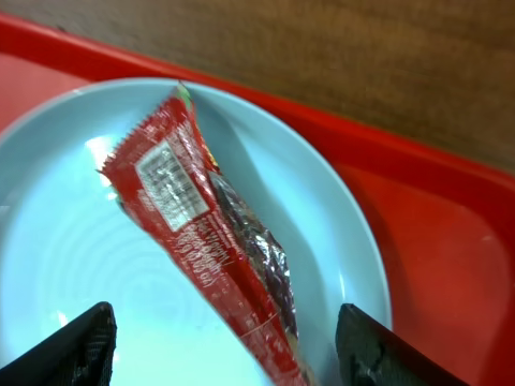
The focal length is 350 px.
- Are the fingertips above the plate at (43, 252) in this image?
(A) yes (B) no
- (B) no
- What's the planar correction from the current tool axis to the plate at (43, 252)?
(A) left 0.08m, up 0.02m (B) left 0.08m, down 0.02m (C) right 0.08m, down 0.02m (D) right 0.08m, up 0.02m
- (B) left 0.08m, down 0.02m
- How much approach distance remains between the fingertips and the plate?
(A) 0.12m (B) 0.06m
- (B) 0.06m
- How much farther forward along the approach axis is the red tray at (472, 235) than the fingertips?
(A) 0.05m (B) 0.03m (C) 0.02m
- (A) 0.05m
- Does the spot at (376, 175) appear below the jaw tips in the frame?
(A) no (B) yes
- (A) no
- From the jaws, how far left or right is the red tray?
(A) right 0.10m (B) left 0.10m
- (A) right 0.10m
